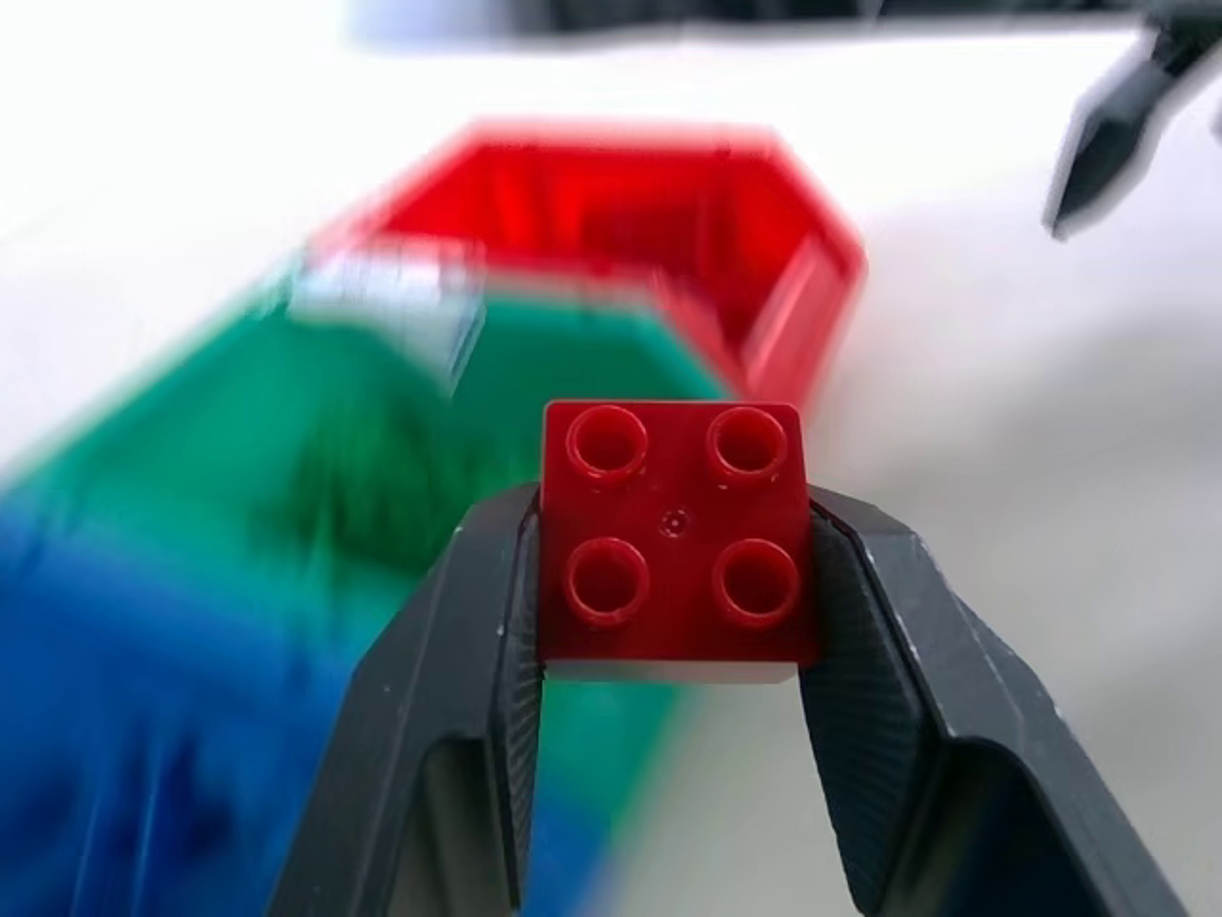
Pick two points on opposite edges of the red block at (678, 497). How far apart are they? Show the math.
Physical span ≈ 3.0 cm
Endpoints: (677, 662), (680, 402)
Apparent span = √((680 - 677)² + (662 - 402)²) = 260 px
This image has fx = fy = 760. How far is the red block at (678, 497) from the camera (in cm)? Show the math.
Depth = focal length × physical span / apparent span = 760 × 3.0 / 260 = 8.8 cm
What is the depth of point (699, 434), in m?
0.09
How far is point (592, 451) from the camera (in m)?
0.09
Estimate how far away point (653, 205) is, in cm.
31.2
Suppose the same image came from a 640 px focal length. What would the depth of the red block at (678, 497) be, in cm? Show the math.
Depth = focal length × physical span / apparent span = 640 × 3.0 / 260 = 7.4 cm
